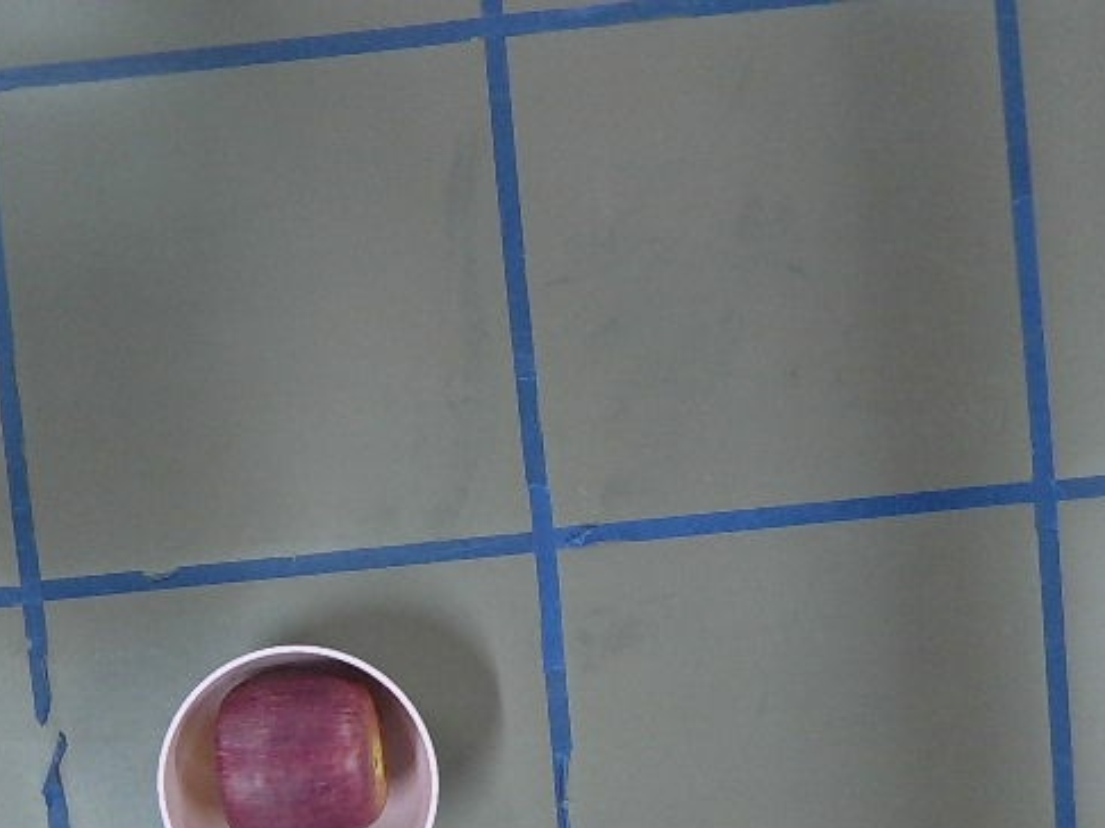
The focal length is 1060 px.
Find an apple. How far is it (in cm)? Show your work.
Location: (301, 756)
Opposite edges: (217, 758), (383, 758)
Size in pixels = 383 - 217 = 166 px
Physical size ≈ 7.0 cm
Depth = focal length × physical size / size in pixels = 1060 × 7.0 / 166 = 44.7 cm
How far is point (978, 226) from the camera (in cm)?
48.6
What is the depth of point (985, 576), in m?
0.49
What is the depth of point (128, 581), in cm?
49.9
